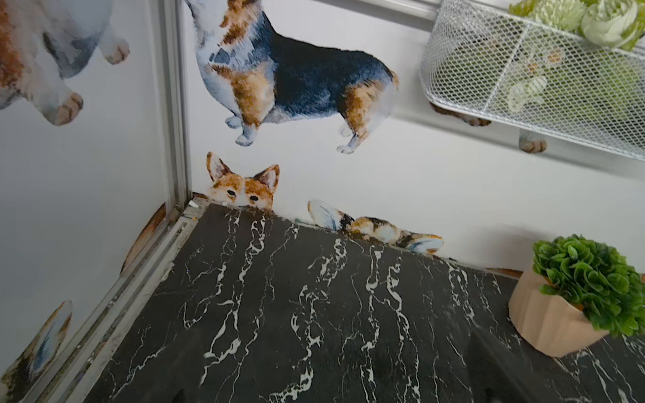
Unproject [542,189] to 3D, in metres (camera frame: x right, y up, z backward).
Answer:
(0.393, 0.022, -0.544)

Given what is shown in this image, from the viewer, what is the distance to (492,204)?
1.885 ft

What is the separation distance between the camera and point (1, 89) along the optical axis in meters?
0.282

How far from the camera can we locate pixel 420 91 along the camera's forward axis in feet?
1.542

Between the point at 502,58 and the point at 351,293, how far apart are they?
39.1 cm

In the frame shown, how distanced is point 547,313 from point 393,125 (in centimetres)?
35.7

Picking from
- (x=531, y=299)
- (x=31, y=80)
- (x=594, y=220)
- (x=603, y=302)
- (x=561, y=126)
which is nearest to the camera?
(x=31, y=80)

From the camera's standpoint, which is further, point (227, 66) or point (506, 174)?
point (506, 174)

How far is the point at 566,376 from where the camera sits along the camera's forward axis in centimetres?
50.5

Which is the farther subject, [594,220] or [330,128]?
[594,220]

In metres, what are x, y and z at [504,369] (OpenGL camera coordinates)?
(0.044, -0.037, -0.078)

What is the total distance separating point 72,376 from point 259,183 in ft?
1.152

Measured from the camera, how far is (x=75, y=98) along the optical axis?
357mm

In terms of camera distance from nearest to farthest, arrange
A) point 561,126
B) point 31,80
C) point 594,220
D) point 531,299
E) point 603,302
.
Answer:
point 31,80 < point 561,126 < point 603,302 < point 531,299 < point 594,220

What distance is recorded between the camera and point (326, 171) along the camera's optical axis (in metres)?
0.579

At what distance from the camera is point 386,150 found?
0.538m

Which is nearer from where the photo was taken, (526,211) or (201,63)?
(201,63)

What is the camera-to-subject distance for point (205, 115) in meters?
0.539

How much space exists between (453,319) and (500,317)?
0.096 m

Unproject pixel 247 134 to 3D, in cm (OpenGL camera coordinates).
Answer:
(-13.1, 11.3, -55.2)

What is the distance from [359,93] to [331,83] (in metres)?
0.047

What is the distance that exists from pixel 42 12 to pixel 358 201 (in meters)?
0.490

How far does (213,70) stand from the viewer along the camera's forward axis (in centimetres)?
49.1
